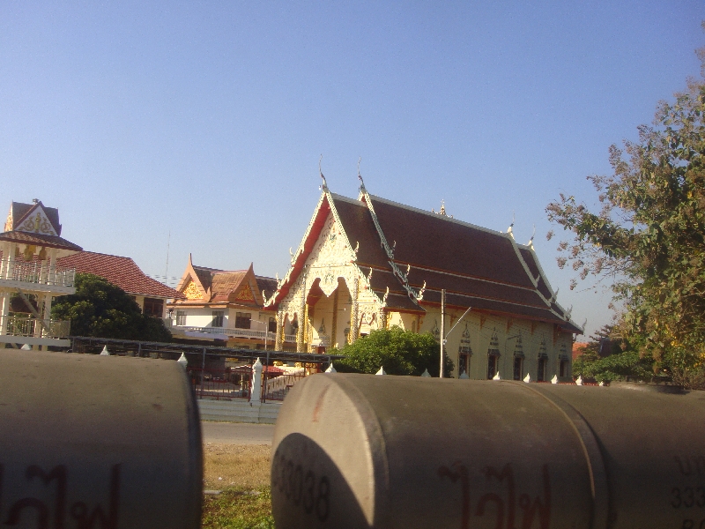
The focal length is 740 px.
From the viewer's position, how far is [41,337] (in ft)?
90.4

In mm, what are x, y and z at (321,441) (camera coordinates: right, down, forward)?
(-172, 972, 4051)

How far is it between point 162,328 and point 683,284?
24.0m

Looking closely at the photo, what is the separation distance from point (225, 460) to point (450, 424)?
777 centimetres

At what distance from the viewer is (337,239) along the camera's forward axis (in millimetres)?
30203

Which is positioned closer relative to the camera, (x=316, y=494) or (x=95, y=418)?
(x=95, y=418)

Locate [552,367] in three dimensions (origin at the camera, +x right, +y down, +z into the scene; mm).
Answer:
(9812, 5047, 36188)

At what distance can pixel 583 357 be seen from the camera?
47.8 meters

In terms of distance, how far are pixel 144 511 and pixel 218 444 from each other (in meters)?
10.5

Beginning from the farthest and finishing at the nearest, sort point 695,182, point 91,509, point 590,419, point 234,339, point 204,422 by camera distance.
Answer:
point 234,339 → point 204,422 → point 695,182 → point 590,419 → point 91,509

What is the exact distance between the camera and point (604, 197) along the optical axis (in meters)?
15.2

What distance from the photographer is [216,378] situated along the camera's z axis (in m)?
25.9

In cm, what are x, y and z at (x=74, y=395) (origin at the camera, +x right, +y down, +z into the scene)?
(-125, 59, 331)

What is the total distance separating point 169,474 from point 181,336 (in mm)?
38738

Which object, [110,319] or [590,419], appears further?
[110,319]

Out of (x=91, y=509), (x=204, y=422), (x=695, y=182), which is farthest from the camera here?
(x=204, y=422)

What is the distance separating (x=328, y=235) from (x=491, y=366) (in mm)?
9528

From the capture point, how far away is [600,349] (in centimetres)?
4381

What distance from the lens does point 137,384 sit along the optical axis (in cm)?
351

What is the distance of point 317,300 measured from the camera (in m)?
32.9

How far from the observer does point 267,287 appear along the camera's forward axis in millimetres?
46750

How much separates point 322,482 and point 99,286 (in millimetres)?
28727
